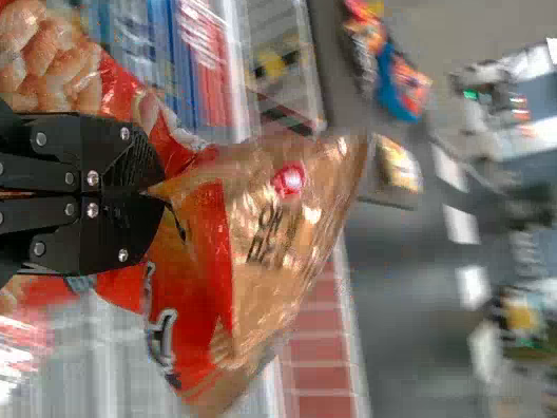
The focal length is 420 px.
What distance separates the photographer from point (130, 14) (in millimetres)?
425

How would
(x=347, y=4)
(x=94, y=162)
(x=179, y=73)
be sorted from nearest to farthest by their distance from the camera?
(x=94, y=162), (x=179, y=73), (x=347, y=4)

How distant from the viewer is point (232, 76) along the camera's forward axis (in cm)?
47.9

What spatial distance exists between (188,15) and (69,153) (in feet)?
1.261

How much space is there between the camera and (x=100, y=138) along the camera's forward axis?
0.455 feet

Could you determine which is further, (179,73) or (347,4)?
(347,4)

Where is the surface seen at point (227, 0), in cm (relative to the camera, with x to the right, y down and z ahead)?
(-6.2, -25.3, 49.6)

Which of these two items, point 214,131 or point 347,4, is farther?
point 347,4

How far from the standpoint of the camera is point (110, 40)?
1.387 ft

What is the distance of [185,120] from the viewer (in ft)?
1.455

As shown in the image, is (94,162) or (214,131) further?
(214,131)

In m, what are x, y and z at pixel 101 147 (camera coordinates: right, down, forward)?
(-0.058, -0.020, 0.139)

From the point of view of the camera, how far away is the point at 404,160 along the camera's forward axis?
1.426 meters

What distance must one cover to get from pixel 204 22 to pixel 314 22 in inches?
32.30

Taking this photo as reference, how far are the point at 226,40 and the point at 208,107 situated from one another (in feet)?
0.295

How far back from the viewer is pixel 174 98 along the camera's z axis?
17.33 inches

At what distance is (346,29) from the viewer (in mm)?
1297

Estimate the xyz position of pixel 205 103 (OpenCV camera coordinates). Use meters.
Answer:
(-0.080, -0.116, 0.457)

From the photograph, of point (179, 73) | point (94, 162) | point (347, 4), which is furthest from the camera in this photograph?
point (347, 4)

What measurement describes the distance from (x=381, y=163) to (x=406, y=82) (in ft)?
1.279

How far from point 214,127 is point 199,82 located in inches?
2.02

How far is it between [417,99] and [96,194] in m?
1.611

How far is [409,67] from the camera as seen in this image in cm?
156.1
